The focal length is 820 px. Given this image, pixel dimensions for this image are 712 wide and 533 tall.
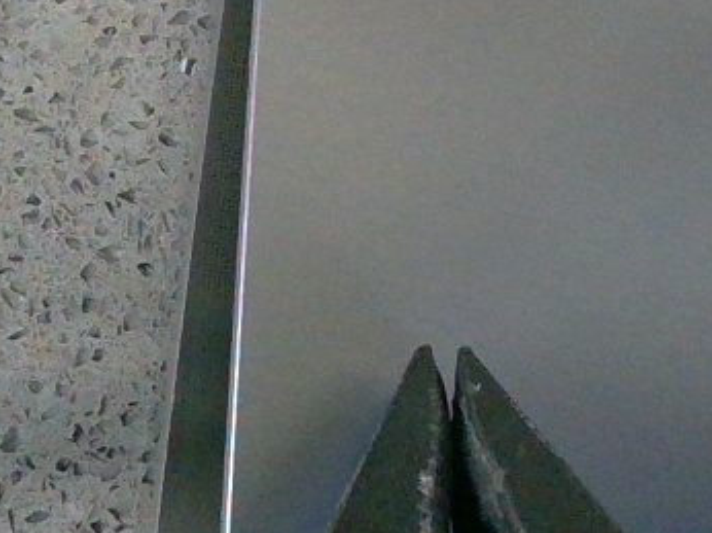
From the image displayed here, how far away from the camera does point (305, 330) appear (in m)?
0.122

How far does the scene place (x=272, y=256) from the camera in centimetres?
12.4

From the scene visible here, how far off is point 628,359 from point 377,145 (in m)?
0.050

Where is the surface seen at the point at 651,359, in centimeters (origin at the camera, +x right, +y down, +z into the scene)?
(4.5, 1.4, 12.8)

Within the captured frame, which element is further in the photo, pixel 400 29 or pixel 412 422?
pixel 400 29

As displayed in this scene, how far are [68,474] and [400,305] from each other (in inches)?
2.12

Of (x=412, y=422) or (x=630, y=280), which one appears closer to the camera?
(x=412, y=422)

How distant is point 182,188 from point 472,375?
6.2 cm

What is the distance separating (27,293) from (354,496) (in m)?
0.069

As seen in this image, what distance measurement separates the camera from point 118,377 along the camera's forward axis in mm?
125

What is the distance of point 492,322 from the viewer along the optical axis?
0.117 metres

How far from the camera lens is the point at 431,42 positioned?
13.0cm

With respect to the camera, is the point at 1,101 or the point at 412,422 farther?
the point at 1,101

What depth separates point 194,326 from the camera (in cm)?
12.7

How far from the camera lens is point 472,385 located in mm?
88

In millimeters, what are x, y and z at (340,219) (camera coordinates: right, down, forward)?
(-2, -7, 124)

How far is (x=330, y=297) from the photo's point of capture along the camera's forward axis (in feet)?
0.399
